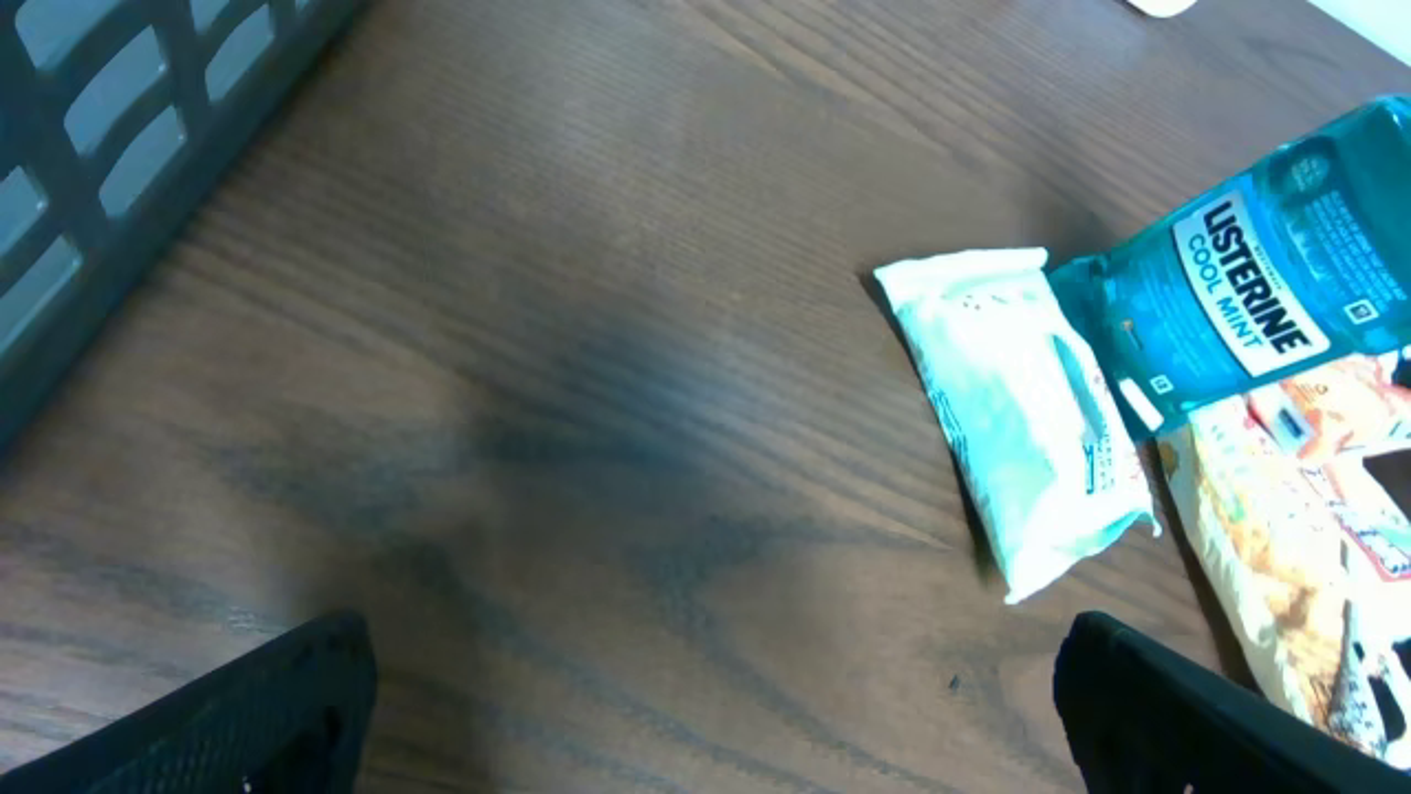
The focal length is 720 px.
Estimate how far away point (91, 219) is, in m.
0.14
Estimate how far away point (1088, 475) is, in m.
0.23
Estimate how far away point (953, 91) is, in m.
0.33
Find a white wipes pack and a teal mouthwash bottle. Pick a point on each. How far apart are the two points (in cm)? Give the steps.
White wipes pack: at (1010, 376), depth ≈ 24.0 cm
Teal mouthwash bottle: at (1251, 290), depth ≈ 22.4 cm
Offset in the image plane ≈ 7.5 cm
Depth offset = 24.0 - 22.4 = 1.6 cm
Distance = sqrt(offset in the image plane^2 + depth offset^2) = sqrt(7.5^2 + 1.6^2) = 7.7 cm
